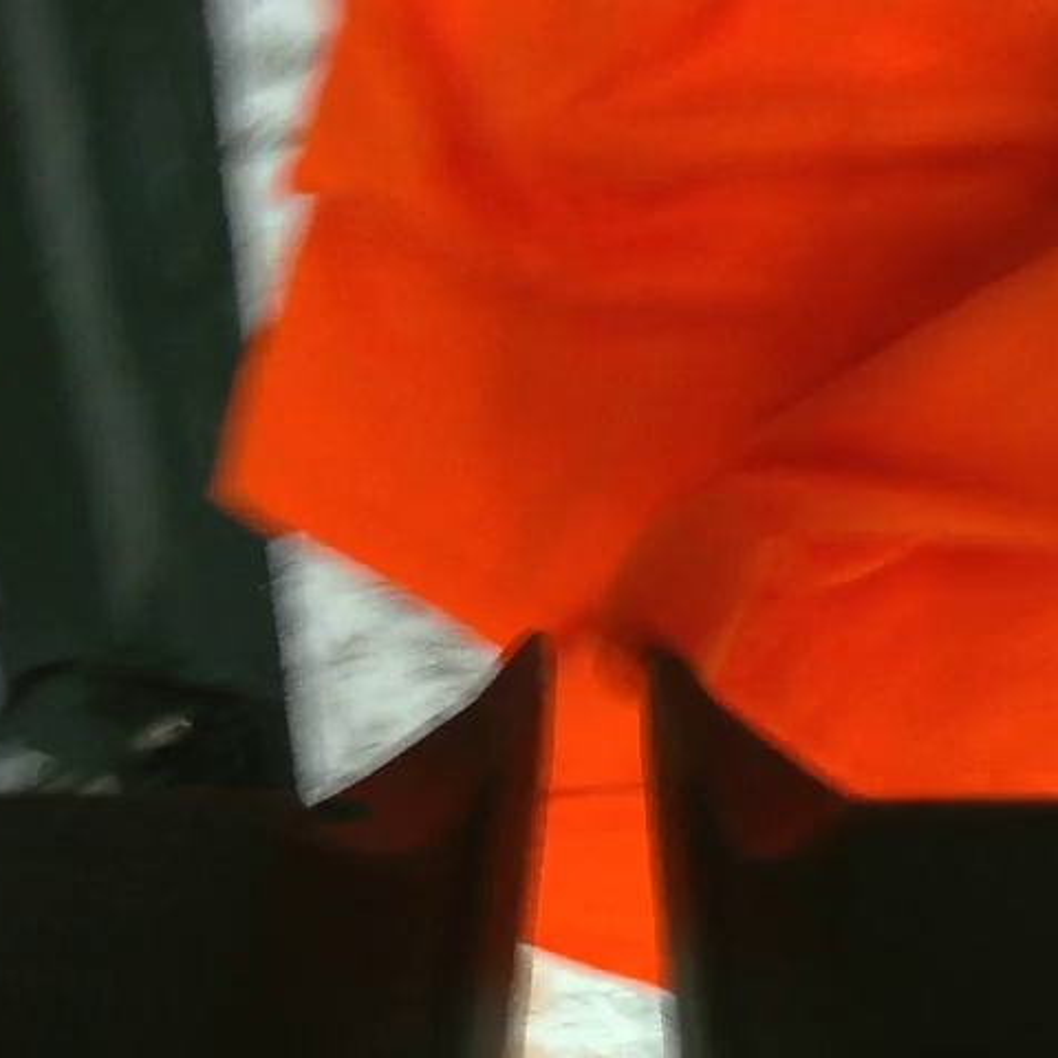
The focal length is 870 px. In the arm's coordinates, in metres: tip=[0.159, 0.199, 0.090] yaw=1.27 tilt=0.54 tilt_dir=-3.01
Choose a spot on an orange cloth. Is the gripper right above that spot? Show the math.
Orange cloth: at (838, 347)
Going straight down, the gripper lands at: (669, 509)
Error right in the image ≈ 0.037 m
Error up in the image ≈ 0.041 m
Image right, in the arm's axes = (cos(yaw), sin(yaw)) = (cos(1.27), sin(1.27)) = (0.296, 0.955)
Image up, in the arm's axes = (-sin(yaw), cos(yaw)) = (-0.955, 0.296)
Move = error right × image right + error up × image up = 0.037 × (0.296, 0.955) + 0.041 × (-0.955, 0.296) = (-0.028, 0.047) m
Target = tip + move = (0.159, 0.199) + (-0.028, 0.047) = (0.131, 0.246) m
Length of the move = √((-0.028)² + 0.047²) = 0.055 m
Lined up (within 0.02 m)? 0.055 ≥ 0.02, so no
